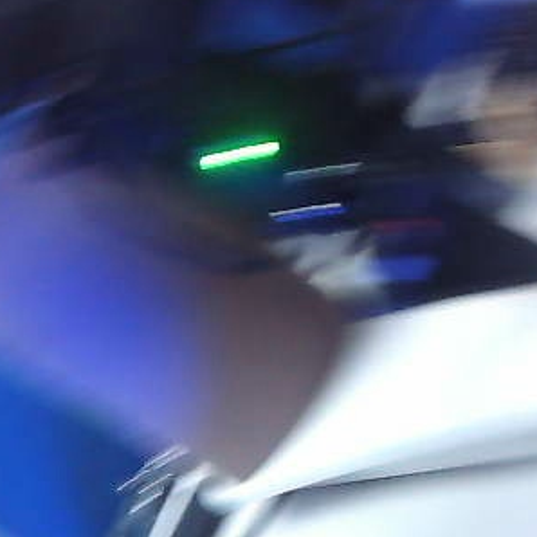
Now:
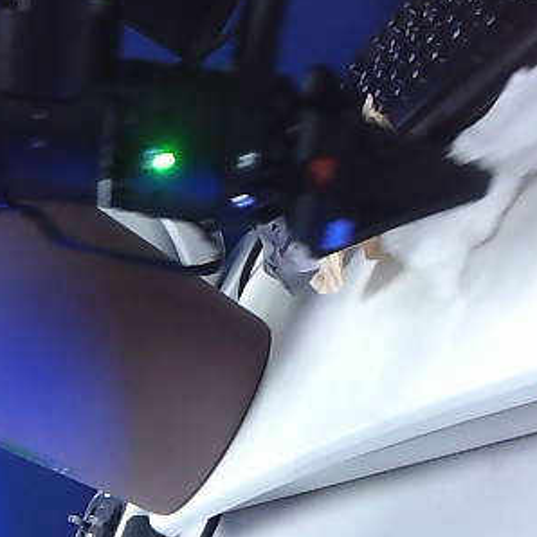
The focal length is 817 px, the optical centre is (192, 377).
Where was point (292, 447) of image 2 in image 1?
[373, 431]
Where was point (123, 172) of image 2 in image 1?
moved
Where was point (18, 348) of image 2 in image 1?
[107, 305]
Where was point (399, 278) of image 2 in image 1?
hidden
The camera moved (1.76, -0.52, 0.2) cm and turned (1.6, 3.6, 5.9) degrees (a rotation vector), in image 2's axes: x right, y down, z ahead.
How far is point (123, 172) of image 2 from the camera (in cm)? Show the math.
Match in image 1: it moved, so can't triangulate
Estimated depth ~ 30.3 cm
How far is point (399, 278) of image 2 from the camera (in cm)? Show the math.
Match in image 1: hidden, so can't triangulate
Estimated depth ~ 42.5 cm
